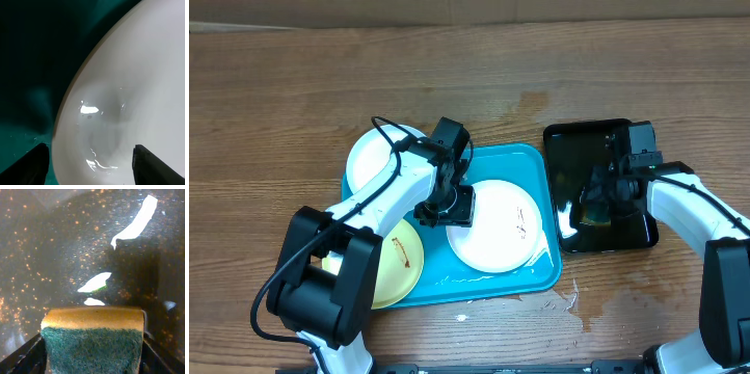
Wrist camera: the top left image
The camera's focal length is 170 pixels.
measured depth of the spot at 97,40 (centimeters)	8.5
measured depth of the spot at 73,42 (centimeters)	8.2
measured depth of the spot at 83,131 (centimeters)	10.6
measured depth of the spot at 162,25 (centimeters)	8.8
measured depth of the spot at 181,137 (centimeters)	13.1
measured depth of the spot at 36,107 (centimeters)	9.4
